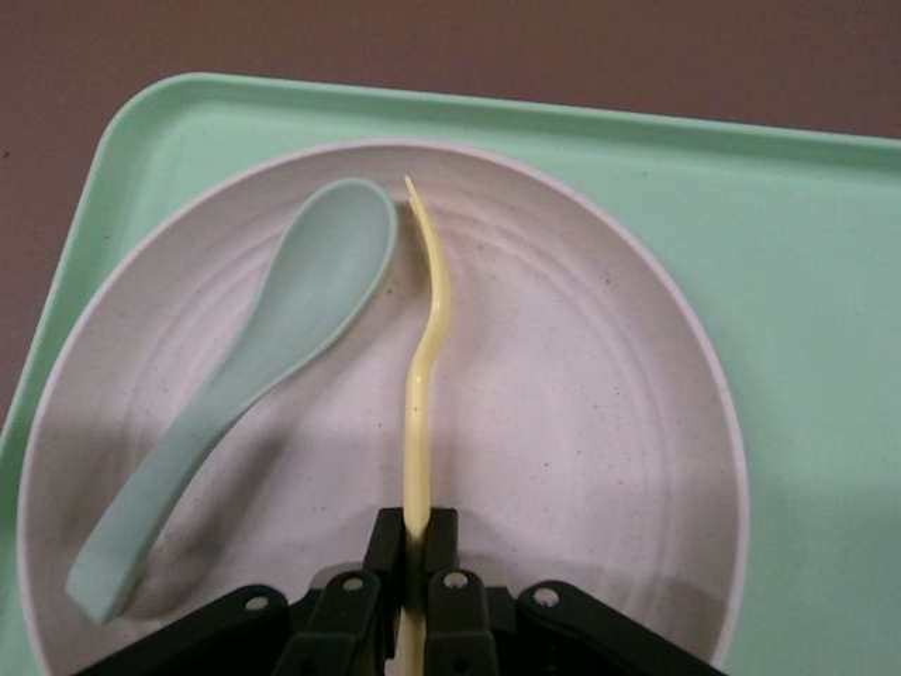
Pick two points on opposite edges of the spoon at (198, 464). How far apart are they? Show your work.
Physical size ≈ 14.2 cm
Endpoints: (97, 621), (378, 188)
Size in pixels = √((378 − 97)² + (621 − 188)²) = 516 px
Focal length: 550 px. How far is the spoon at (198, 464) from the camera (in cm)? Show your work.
Distance from the camera = focal length × physical size ÷ size in pixels = 550 × 14.2 ÷ 516 = 15.1 cm
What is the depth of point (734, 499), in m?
0.137
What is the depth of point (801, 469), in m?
0.157
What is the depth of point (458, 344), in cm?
17.2
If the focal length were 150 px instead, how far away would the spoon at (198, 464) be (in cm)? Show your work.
Distance from the camera = focal length × physical size ÷ size in pixels = 150 × 14.2 ÷ 516 = 4.1 cm
